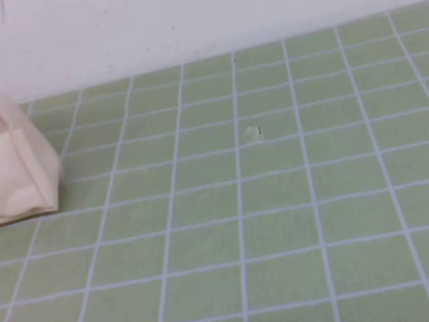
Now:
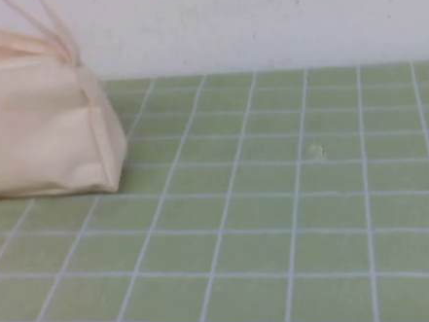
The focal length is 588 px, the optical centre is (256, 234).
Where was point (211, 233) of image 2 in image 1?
[159, 235]
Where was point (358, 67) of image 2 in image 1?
[283, 41]
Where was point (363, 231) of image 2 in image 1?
[308, 204]
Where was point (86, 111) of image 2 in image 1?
[7, 135]
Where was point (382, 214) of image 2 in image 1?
[325, 184]
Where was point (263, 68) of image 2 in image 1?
[190, 59]
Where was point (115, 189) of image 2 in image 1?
[55, 208]
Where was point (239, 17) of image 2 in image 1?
[156, 12]
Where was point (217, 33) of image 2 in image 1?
[136, 32]
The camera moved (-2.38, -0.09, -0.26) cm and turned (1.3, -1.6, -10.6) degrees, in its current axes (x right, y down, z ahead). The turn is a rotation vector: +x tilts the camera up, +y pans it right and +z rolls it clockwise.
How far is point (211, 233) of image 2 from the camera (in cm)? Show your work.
Match in image 1: (159, 235)
Lens distortion: small
Without the rotation = (159, 235) rotated by (-1.3, 1.6, 10.6) degrees = (176, 232)
Parallax in x = 176 − 211 = -35 px
Pixels from centre = 176 − 256 = -80 px
Depth = (focal length × move right − pixels from centre × move ahead) / parallax = (588 × (-2.38) − (-80) × (-0.26)) / (-35) = (-1399.44 − 20.8) / (-35) = -1420.24 / (-35) = 40.6 cm
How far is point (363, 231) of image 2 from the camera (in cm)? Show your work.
Match in image 1: (308, 204)
Lens distortion: small
Without the rotation = (308, 204) rotated by (-1.3, 1.6, 10.6) degrees = (328, 229)
Parallax in x = 328 − 363 = -35 px
Pixels from centre = 328 − 256 = 72 px
Depth = (focal length × move right − pixels from centre × move ahead) / parallax = (588 × (-2.38) − 72 × (-0.26)) / (-35) = (-1399.44 − (-18.72)) / (-35) = -1380.72 / (-35) = 39.4 cm
